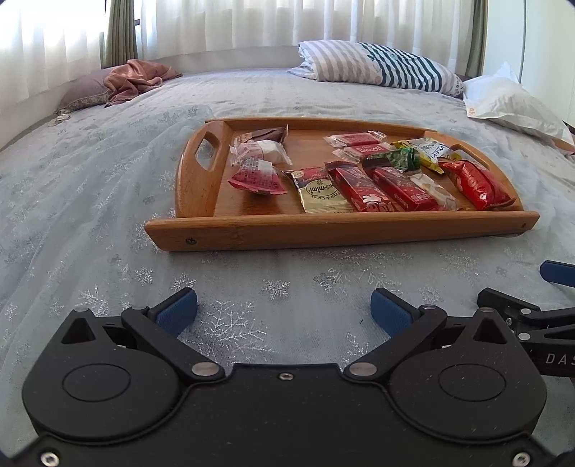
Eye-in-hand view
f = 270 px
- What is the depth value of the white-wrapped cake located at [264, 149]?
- The camera is 10.3 in from the white-wrapped cake located at [264, 149].
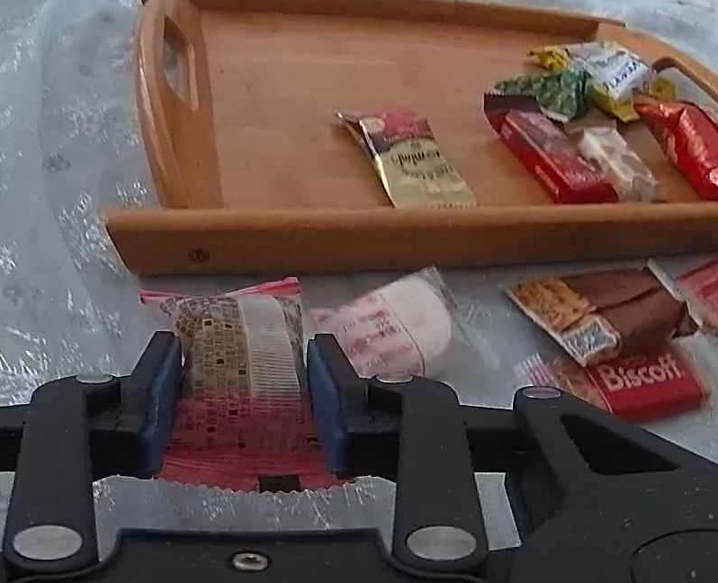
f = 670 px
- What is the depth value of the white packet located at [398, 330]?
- The camera is 8.3 in from the white packet located at [398, 330].
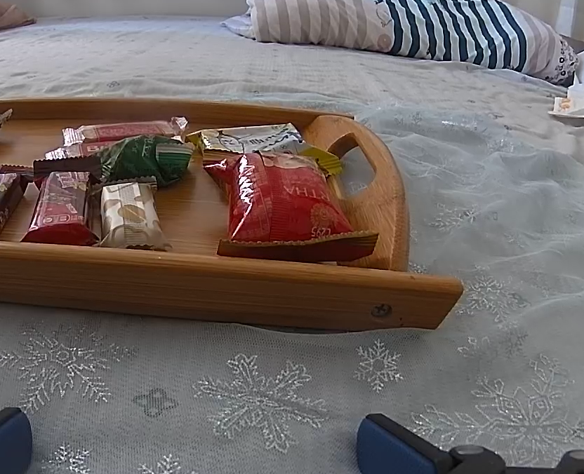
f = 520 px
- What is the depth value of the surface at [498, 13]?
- The camera is 49.3 in from the surface at [498, 13].
